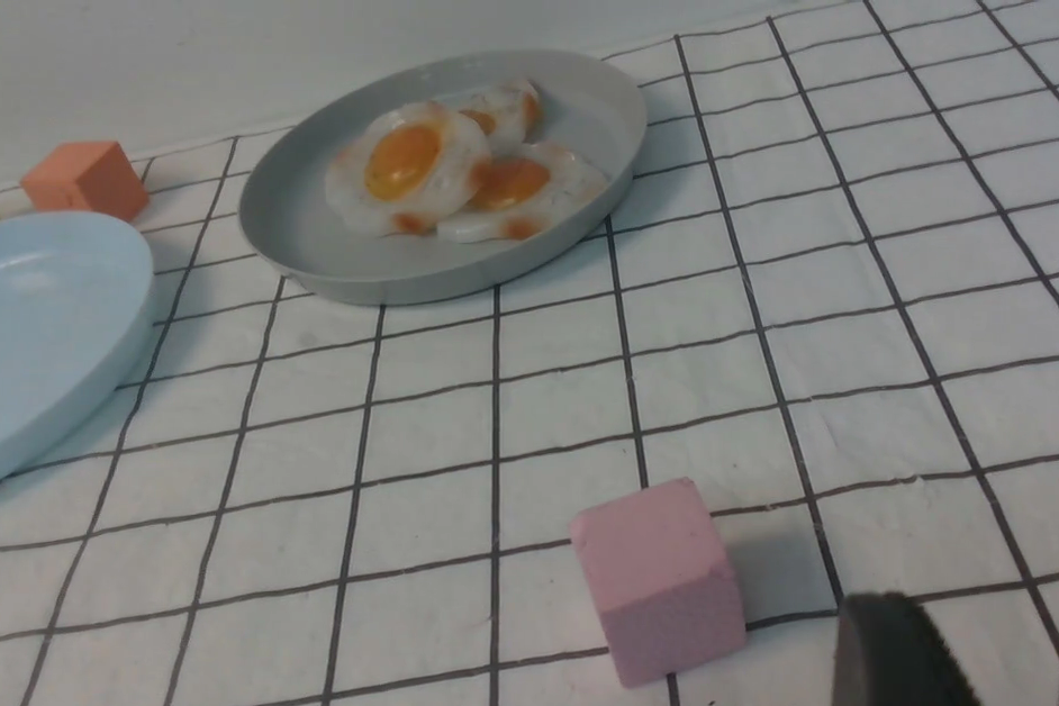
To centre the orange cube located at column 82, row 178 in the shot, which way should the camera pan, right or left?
left
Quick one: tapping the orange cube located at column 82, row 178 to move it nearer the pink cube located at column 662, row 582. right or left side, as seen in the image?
left
